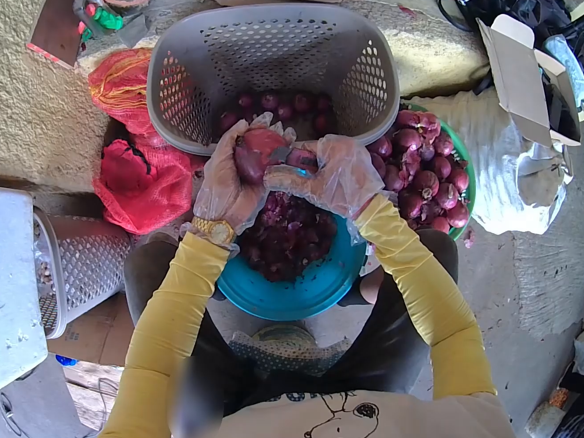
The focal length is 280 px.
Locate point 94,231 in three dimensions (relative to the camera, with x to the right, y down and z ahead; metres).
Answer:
(-0.508, 0.033, 0.576)

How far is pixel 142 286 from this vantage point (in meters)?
0.31

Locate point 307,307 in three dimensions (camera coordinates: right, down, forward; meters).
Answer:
(0.044, 0.226, 0.680)

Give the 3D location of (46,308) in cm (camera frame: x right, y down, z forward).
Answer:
(-51.1, 19.9, 38.4)

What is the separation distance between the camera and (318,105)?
77.4 centimetres

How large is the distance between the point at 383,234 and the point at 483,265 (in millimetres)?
888

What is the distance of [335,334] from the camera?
0.82m

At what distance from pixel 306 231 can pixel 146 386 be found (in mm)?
617

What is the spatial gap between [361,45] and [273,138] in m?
0.37

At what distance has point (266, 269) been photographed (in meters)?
0.81

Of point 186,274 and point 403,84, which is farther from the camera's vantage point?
point 403,84

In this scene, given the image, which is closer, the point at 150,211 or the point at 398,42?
the point at 398,42

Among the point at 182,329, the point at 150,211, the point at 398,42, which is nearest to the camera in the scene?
the point at 182,329

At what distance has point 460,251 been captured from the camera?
2.865 feet

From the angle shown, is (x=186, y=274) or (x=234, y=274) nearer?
(x=186, y=274)

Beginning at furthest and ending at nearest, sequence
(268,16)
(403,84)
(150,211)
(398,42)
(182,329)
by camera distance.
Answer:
(403,84) → (150,211) → (398,42) → (268,16) → (182,329)

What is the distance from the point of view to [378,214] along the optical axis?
1.067ft

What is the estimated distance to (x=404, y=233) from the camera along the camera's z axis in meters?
0.32

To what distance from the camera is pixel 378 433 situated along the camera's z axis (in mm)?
195

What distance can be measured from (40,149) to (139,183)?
306 millimetres

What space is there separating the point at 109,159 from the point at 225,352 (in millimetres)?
621

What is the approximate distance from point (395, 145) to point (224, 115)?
1.654 ft

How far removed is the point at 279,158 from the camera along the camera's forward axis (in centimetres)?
30.5
